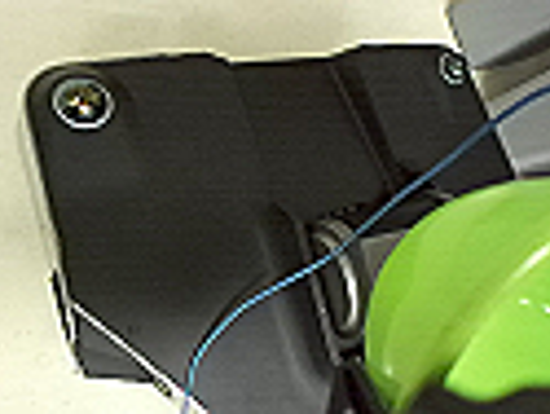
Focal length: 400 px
(1) what depth is the spot at (305, 306) at
Give it in inches. Number only.
Solution: 16.4
(2) how far behind the spot at (72, 147), depth-wise, is the spot at (539, 37) in inches? Number only.
Solution: 16.8
(3) I need to know which is nearer the camera, the spot at (446, 367) or the spot at (437, 138).
Solution: spot at (446, 367)
(4) Estimate depth: the spot at (433, 94). Give it in inches. Number only.
Solution: 24.3
(5) Give the depth of the spot at (411, 354) relative to the camera. Give it in inches. Number only.
Solution: 4.3
(6) Give the 3D distance separating the spot at (411, 354) and the spot at (437, 138). Give it in inches. Number only.
Solution: 21.5
